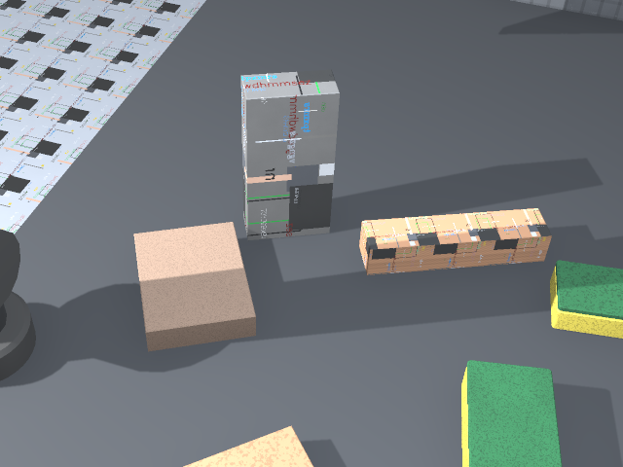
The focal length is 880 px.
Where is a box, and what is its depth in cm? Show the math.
Pixel: (288, 152)
Endpoints: (243, 155), (334, 153)
Size in the image = √((334 - 243)² + (155 - 153)²) = 91 px
True size ≈ 8.8 cm
Distance = focal length · true size / size in the image = 880 · 8.8 / 91 = 85.1 cm
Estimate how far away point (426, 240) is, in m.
0.863
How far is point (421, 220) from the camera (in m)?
0.884
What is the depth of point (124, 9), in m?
2.932
